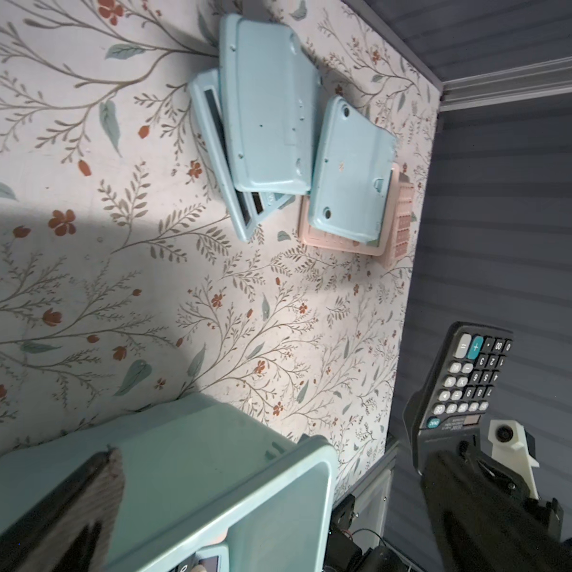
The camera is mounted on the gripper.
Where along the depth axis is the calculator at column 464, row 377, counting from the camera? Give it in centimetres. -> 32 cm.
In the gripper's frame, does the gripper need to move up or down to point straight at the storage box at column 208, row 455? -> Down.
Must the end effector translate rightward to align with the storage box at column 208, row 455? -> Nope.
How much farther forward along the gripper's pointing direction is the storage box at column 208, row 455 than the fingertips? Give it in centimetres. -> 8 cm.
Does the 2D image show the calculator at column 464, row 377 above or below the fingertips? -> Above.
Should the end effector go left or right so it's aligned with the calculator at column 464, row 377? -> Right.
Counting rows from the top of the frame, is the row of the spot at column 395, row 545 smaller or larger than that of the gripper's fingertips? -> Larger.
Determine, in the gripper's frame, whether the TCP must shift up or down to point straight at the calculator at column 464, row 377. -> Down.
